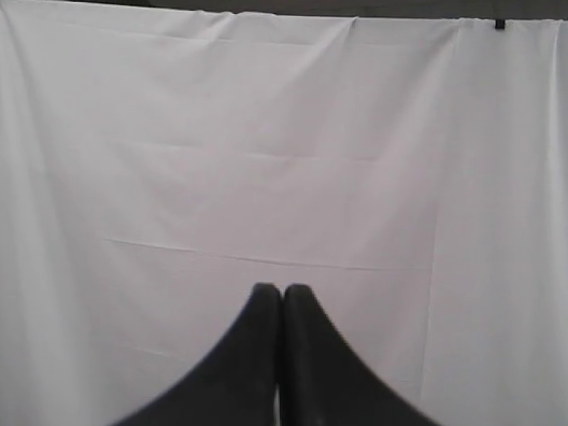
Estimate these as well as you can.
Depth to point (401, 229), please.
1.100 metres

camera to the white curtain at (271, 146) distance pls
1.076 metres

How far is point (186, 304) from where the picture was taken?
1.147 metres

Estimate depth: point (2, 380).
1.187 metres

